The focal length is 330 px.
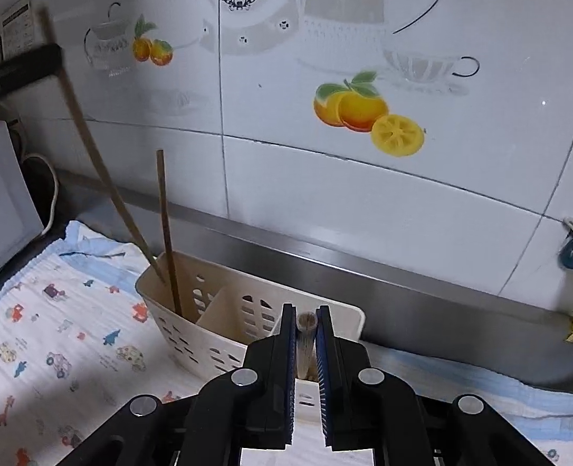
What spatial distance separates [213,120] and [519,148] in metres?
0.295

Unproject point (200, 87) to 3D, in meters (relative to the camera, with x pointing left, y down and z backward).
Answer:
(0.090, -0.150, -0.303)

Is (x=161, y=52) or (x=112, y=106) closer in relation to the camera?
(x=161, y=52)

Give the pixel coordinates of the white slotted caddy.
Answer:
(217, 329)

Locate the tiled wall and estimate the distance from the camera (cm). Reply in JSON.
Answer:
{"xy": [460, 170], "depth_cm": 24.8}

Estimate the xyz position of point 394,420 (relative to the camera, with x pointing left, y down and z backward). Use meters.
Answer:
(-0.023, 0.041, -0.060)

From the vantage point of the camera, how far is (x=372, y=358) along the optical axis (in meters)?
0.358

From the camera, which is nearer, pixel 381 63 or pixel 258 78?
pixel 381 63

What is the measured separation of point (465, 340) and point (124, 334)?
0.426m

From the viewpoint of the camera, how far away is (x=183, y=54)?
0.943ft

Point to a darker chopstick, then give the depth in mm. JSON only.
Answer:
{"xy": [167, 234], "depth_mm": 292}

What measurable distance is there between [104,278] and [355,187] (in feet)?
1.322

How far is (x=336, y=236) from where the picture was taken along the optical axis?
0.344 m

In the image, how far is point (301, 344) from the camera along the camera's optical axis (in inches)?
4.66

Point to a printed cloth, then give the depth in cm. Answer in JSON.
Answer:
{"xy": [54, 350], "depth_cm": 34.4}

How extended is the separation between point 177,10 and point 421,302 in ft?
1.297

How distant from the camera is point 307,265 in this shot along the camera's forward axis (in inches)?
13.80

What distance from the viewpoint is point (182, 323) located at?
25.2 cm

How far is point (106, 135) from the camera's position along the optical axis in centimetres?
40.6

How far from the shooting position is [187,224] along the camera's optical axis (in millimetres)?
390
